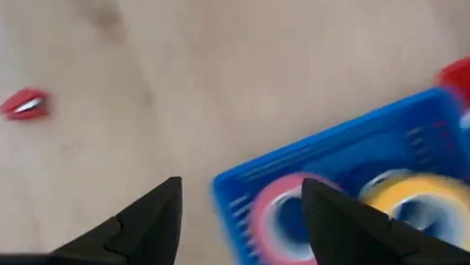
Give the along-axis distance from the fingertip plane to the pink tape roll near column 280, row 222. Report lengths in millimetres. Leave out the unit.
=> 74
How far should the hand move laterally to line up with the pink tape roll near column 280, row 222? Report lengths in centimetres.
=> right 3.1
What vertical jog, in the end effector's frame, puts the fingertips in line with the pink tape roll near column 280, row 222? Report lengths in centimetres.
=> down 6.5
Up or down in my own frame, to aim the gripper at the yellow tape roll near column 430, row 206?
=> down
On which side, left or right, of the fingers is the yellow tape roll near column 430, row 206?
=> right
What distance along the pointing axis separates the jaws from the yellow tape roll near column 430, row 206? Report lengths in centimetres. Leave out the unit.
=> 6.1
